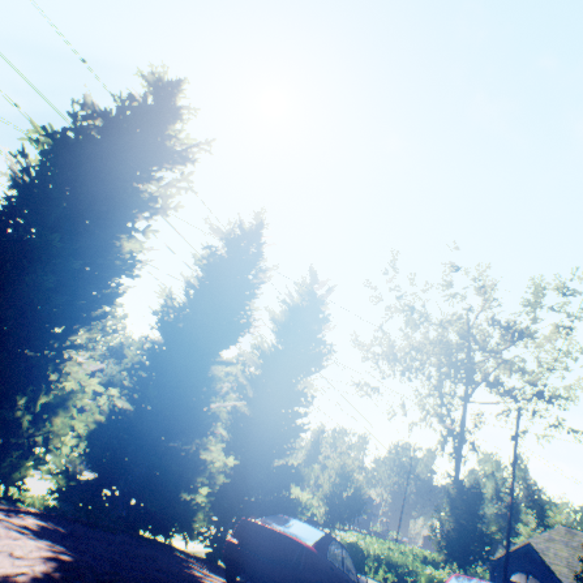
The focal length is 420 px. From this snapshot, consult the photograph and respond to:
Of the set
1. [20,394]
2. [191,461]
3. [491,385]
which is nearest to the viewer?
[20,394]

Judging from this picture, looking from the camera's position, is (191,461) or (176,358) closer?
(191,461)

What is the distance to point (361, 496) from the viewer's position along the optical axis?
2778 centimetres

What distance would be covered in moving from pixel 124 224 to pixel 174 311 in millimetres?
4199

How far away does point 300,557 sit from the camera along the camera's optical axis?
8221 millimetres

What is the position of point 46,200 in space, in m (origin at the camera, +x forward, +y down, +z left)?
(9.64, -2.08, 5.39)

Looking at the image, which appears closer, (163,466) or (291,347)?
(163,466)

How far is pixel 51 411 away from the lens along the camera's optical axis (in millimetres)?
8358

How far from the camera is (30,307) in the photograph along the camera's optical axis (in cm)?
871

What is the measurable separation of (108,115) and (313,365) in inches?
499

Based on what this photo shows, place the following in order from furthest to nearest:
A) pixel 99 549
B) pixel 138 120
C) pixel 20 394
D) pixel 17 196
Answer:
pixel 138 120, pixel 17 196, pixel 20 394, pixel 99 549

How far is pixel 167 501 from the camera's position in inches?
502

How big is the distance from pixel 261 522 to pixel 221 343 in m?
5.95

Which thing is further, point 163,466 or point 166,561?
point 163,466

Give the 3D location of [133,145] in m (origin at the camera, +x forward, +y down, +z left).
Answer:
(10.65, -3.73, 3.93)

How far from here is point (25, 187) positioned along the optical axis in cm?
942

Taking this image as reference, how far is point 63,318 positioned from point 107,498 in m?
6.19

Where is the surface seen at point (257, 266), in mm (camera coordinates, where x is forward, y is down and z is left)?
(15765, -998, 1205)

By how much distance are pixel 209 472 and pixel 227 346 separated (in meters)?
3.72

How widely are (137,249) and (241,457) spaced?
33.9 ft

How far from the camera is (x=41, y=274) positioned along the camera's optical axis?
819 centimetres

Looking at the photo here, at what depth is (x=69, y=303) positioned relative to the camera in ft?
31.2

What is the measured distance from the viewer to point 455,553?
79.9 feet
